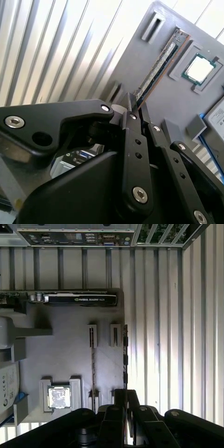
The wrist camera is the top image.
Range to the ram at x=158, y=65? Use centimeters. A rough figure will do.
13 cm
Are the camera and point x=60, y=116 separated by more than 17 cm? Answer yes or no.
No
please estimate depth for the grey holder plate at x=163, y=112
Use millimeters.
313 mm
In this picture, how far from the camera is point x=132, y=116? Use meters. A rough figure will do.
0.13 m
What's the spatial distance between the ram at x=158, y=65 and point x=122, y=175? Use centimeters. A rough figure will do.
9 cm
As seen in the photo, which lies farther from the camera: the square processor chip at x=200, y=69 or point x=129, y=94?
The square processor chip at x=200, y=69
